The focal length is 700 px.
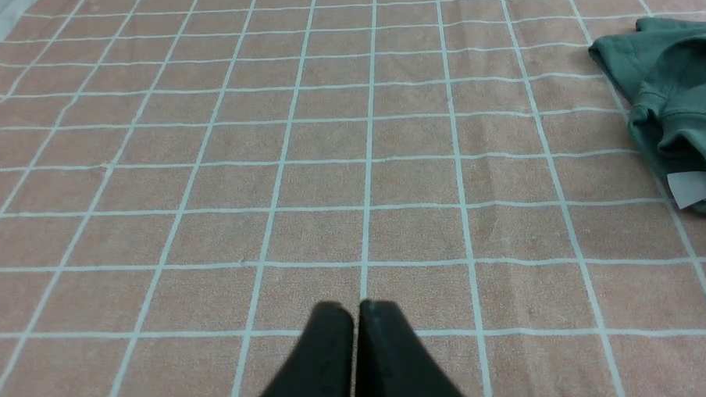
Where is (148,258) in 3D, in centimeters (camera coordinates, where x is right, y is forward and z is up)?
(-9.6, 33.2, -2.8)

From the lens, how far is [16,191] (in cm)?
37.9

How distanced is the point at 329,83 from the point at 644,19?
0.698ft

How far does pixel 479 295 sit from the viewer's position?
30.2 cm

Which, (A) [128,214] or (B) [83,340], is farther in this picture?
(A) [128,214]

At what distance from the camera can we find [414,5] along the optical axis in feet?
1.730

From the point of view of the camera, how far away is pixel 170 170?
0.385 metres

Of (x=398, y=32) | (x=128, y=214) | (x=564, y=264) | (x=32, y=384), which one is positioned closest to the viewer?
(x=32, y=384)

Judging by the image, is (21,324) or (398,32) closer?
(21,324)

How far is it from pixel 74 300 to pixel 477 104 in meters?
0.244

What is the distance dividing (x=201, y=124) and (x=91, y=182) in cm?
7.3

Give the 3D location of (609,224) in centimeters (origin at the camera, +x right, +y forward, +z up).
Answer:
(11.9, 33.1, -1.2)

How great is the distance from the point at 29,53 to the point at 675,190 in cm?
43.2

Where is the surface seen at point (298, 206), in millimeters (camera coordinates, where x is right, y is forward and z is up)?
(-27, 355, -4)

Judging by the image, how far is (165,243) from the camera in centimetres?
33.9

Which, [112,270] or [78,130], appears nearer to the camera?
[112,270]

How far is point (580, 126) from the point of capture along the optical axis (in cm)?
39.1

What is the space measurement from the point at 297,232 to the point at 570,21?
0.888 ft

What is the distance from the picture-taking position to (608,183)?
1.158 feet

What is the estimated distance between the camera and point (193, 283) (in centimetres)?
31.8

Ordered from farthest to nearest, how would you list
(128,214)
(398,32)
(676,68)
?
(398,32), (676,68), (128,214)

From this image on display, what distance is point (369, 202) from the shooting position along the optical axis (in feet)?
1.159

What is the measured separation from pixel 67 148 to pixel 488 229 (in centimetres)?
24.5
